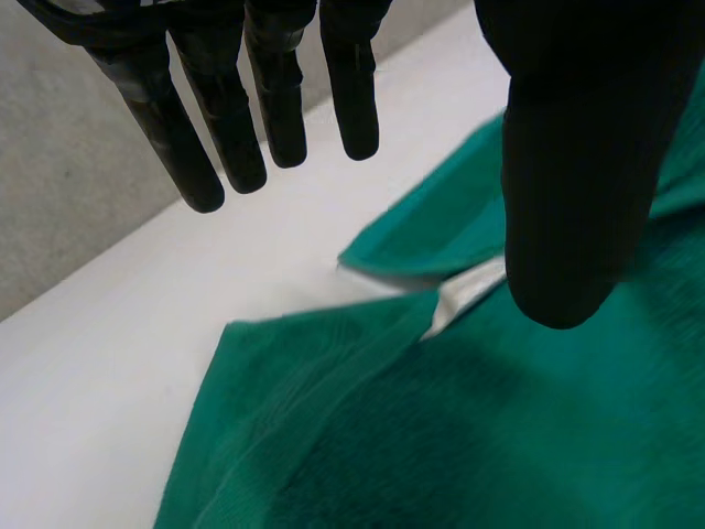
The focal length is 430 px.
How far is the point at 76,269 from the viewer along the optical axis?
0.557 m

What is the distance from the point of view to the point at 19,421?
1.048ft

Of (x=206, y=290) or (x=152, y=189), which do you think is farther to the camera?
(x=152, y=189)

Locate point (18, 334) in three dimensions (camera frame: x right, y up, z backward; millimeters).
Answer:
(-367, -73, -469)

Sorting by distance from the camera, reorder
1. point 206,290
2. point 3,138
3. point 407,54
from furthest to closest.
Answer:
point 407,54, point 3,138, point 206,290

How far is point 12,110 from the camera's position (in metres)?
0.483

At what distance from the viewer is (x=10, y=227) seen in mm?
509

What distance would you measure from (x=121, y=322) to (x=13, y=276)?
249 millimetres

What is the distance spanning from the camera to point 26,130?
19.45 inches

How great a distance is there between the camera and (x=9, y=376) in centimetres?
39.2

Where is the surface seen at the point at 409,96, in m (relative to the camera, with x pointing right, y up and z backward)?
(0.074, 0.228, -0.573)

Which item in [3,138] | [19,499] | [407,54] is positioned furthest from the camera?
[407,54]

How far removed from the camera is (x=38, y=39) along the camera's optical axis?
0.480 metres

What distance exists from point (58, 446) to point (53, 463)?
1.2cm

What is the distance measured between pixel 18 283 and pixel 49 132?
7.41 inches

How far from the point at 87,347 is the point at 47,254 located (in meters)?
0.241

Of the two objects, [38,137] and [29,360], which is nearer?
[29,360]

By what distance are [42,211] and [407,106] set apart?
1.536ft

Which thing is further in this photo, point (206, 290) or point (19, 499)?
point (206, 290)

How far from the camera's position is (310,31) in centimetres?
65.2

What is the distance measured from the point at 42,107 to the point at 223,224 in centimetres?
25.8

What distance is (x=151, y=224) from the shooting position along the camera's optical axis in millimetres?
576

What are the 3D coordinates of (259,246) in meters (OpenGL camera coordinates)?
(-0.088, 0.020, -0.403)
